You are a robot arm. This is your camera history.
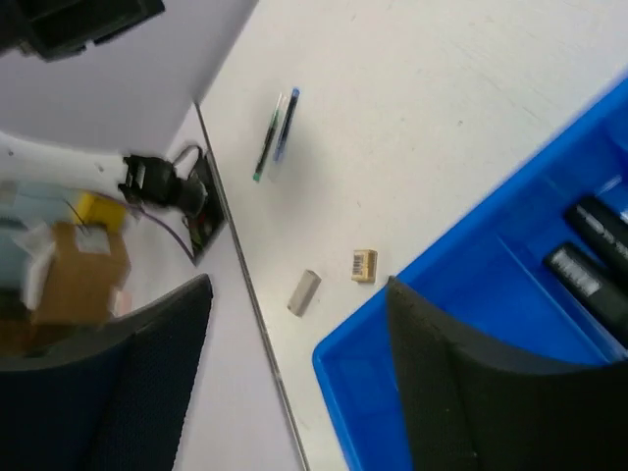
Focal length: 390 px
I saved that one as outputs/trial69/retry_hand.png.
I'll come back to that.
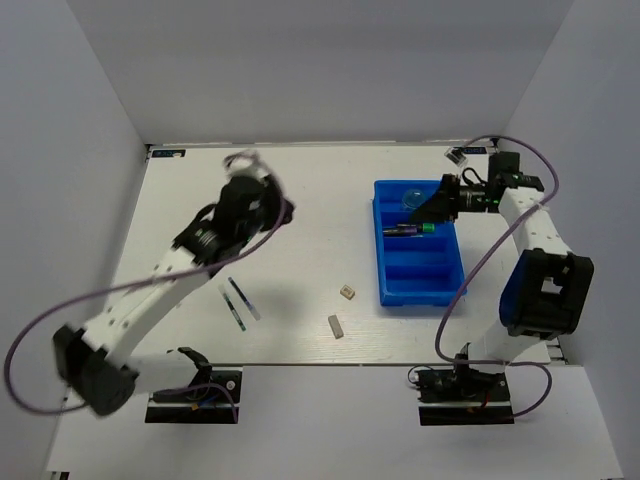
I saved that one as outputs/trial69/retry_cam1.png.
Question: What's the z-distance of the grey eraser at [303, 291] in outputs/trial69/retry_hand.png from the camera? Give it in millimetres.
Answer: around 457 mm

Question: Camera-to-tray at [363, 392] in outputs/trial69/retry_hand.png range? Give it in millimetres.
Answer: around 318 mm

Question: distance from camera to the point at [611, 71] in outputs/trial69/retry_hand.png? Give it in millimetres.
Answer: around 275 mm

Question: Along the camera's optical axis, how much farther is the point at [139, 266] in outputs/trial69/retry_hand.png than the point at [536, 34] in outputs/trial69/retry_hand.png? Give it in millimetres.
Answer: around 632 mm

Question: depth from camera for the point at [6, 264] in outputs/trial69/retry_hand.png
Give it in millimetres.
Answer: around 1176 mm

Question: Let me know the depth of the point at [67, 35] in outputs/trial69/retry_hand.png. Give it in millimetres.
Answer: around 284 mm

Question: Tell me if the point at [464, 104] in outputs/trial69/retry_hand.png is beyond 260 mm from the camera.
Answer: yes

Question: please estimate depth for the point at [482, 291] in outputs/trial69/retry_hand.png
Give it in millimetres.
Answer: around 307 mm

